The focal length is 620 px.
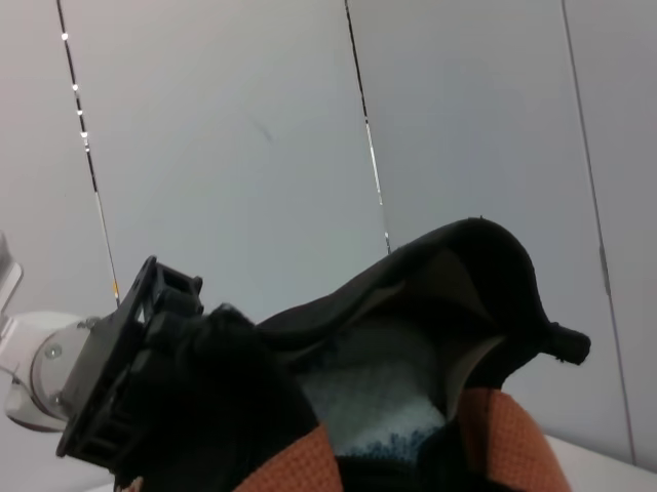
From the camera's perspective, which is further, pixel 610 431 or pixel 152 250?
pixel 152 250

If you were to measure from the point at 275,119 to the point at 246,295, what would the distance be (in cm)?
25.4

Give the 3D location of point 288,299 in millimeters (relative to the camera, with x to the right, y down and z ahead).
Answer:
(-67, 76, 897)

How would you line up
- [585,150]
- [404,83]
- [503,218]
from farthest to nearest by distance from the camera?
[404,83] > [503,218] > [585,150]

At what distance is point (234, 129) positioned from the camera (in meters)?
0.86

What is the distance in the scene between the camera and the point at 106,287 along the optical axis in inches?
31.37

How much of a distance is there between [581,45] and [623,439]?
15.22 inches

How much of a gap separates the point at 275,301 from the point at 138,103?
325mm

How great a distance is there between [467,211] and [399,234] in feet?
0.54

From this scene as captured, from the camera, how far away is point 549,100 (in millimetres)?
630

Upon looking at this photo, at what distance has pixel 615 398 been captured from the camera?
2.038ft

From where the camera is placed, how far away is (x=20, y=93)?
2.471ft

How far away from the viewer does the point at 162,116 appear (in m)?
0.82

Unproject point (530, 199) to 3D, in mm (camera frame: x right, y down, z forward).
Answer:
(210, -52, 675)

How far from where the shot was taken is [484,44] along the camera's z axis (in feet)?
2.29

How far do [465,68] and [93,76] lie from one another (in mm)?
458

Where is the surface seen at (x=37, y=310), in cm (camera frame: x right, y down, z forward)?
(-36.2, 7.6, 76.3)

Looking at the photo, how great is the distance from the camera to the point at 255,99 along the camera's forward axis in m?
0.87

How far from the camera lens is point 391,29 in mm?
847

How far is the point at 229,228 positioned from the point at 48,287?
0.776 feet

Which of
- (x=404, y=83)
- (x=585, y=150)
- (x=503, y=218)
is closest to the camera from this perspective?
(x=585, y=150)

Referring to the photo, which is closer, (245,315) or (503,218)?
(503,218)
